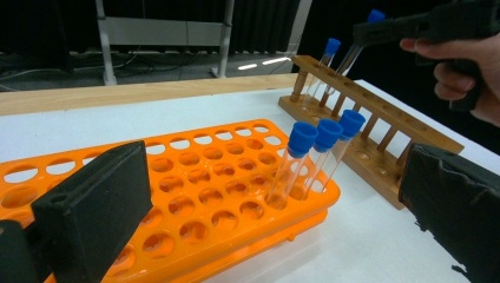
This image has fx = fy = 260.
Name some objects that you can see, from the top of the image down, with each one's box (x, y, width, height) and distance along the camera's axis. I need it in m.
1. wooden test tube rack: [278, 55, 185, 154]; 0.331 m
2. orange test tube rack: [0, 119, 340, 163]; 0.177 m

